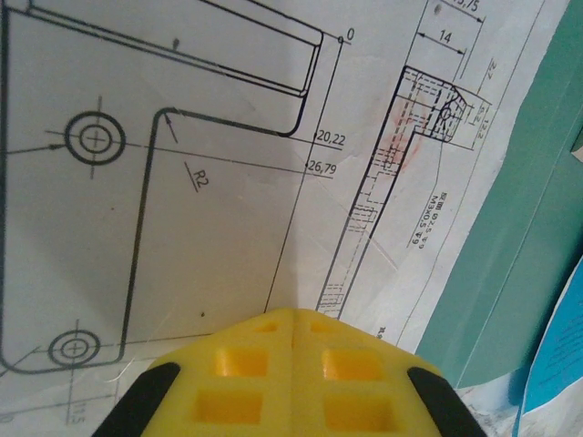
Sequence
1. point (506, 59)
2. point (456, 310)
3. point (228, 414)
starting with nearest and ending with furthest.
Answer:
point (228, 414) → point (506, 59) → point (456, 310)

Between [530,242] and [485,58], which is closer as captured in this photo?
[485,58]

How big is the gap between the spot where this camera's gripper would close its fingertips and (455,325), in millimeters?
84

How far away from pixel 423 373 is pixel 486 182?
8.2cm

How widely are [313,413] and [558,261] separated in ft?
0.552

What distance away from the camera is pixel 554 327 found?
0.188m

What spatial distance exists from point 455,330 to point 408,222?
0.217 ft

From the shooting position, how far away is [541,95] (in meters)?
0.114

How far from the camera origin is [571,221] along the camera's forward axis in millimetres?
157

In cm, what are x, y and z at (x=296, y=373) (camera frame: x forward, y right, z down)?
(6.2, 0.1, 2.7)

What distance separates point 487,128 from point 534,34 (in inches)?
1.12

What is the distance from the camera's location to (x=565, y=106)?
4.81 inches

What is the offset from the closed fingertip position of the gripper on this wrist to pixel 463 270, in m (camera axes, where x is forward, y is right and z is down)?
(0.037, 0.064, -0.010)

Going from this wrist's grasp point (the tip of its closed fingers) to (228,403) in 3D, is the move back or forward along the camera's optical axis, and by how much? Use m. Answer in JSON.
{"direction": "back", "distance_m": 0.036}

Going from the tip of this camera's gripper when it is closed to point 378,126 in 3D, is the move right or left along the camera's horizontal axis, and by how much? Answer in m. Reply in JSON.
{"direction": "right", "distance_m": 0.021}

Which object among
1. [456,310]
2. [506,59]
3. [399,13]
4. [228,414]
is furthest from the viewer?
[456,310]

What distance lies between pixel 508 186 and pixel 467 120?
0.123ft

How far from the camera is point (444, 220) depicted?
0.116 m

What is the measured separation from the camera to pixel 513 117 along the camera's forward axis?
0.369 feet

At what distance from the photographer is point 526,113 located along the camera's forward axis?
11.4 centimetres

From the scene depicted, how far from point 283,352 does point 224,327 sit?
3.0 cm

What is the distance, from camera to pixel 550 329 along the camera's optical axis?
0.187 m

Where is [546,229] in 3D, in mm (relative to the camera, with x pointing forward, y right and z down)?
(149, 108, 5)

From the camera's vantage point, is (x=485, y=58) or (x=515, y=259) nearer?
(x=485, y=58)

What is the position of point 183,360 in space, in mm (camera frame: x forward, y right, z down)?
(65, -20, 26)

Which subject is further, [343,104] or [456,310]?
[456,310]

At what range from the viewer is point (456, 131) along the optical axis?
10.3 centimetres
